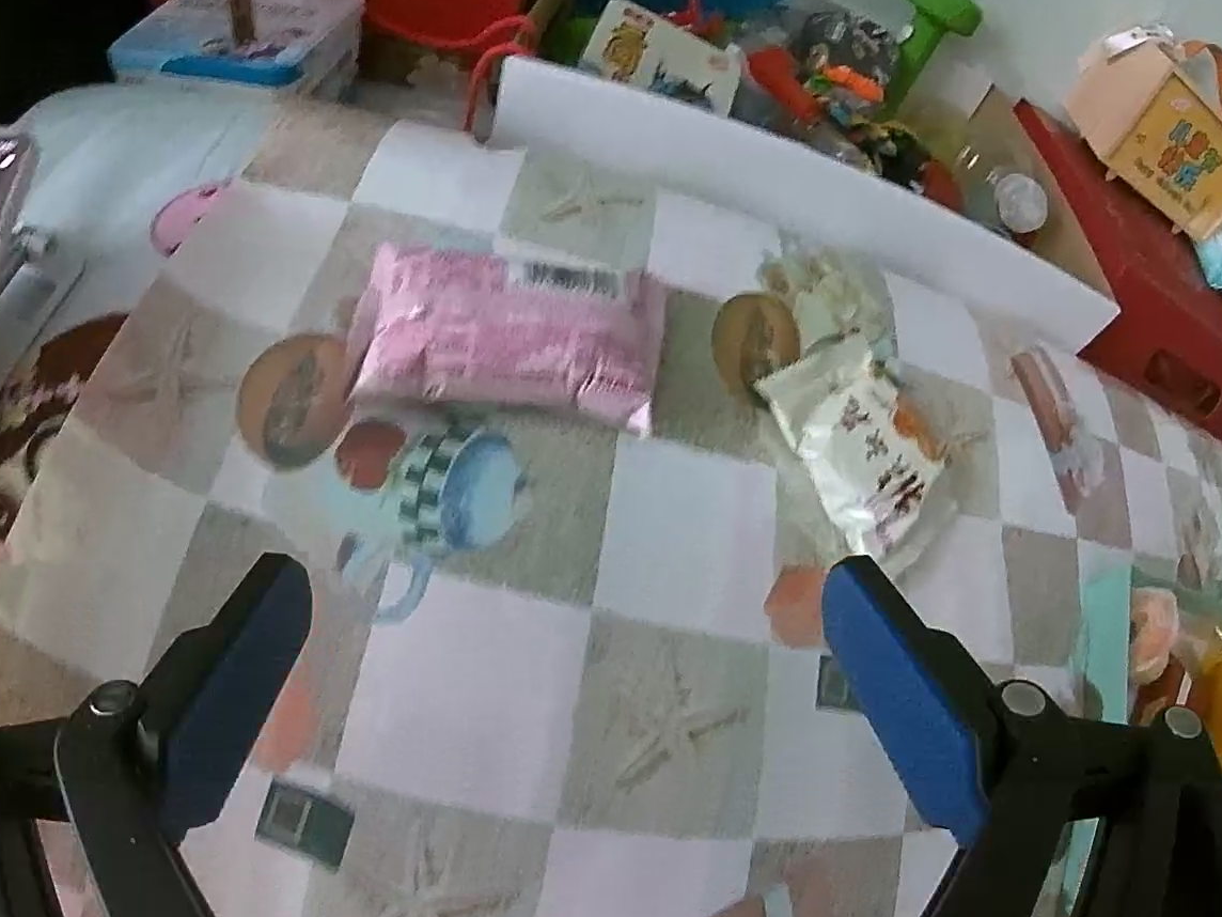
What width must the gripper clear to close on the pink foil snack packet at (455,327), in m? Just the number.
0.047
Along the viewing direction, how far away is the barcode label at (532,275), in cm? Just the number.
21.1
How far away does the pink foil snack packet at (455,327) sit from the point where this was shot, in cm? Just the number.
19.7
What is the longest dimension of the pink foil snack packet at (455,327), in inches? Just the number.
4.1
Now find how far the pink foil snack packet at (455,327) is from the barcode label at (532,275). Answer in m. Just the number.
0.032
